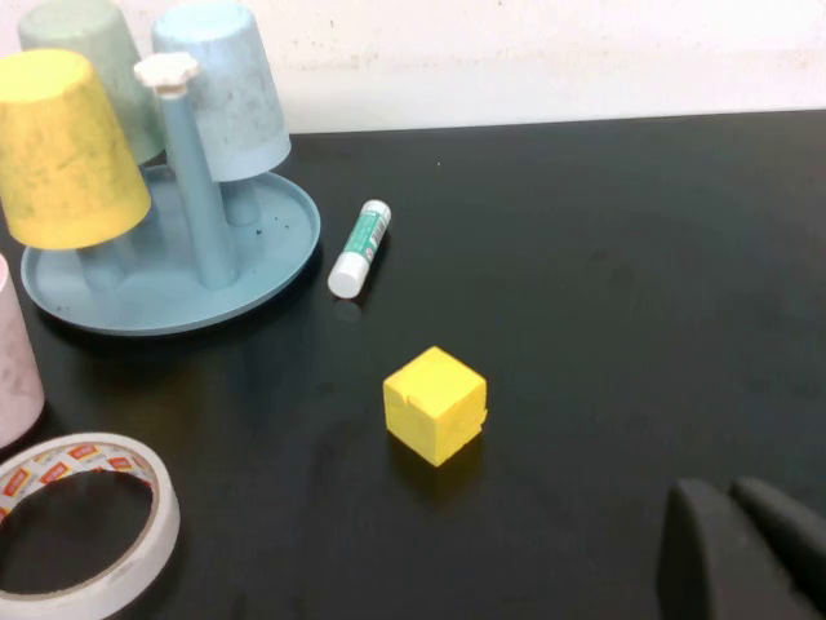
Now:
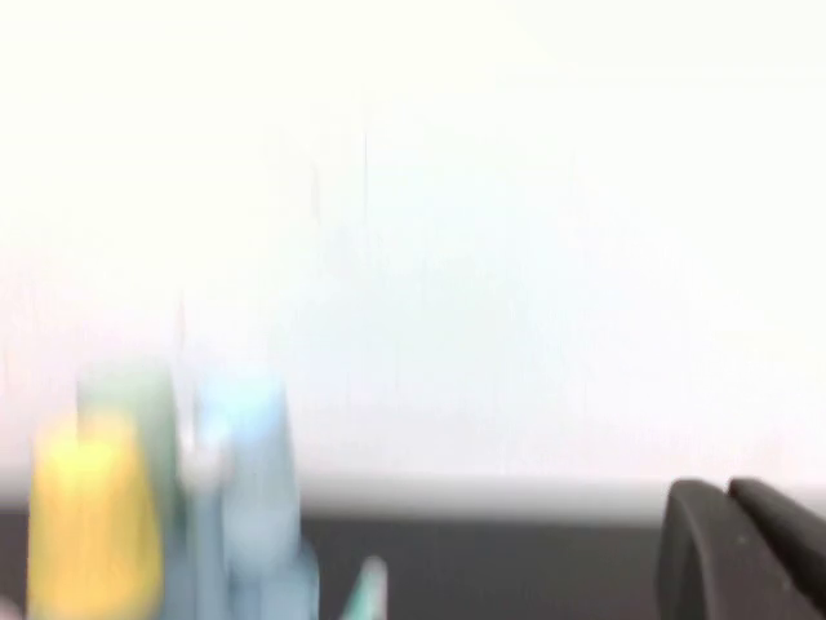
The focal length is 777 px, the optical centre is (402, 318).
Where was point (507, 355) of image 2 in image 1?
out of view
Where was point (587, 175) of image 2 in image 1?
out of view
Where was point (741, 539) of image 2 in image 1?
on the gripper
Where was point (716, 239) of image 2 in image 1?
out of view
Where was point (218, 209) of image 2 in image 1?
out of view
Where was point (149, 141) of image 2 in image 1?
out of view
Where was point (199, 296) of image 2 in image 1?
out of view
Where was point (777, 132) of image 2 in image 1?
out of view
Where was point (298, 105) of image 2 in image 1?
out of view
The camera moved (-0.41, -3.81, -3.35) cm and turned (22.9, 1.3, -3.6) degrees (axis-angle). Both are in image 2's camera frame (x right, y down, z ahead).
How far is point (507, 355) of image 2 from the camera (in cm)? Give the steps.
Match in image 1: out of view, so can't triangulate
Estimated depth ~ 57.6 cm
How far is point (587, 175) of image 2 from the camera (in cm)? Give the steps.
Match in image 1: out of view, so can't triangulate
Estimated depth ~ 53.0 cm
